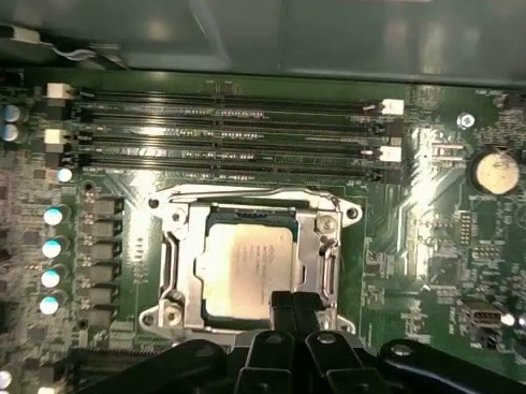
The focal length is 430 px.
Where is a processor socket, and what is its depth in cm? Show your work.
Location: (229, 253)
Edge pixels: (162, 258), (337, 271)
Span in pixels = √((337 - 162)² + (271 - 258)²) = 175 px
True span ≈ 8.2 cm
Depth = focal length × true span / span in pixels = 430 × 8.2 / 175 = 20.1 cm
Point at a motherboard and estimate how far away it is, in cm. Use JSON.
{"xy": [119, 216], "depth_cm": 20.4}
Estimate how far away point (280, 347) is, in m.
0.11
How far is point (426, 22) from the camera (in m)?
0.12
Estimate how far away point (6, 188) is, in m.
0.20
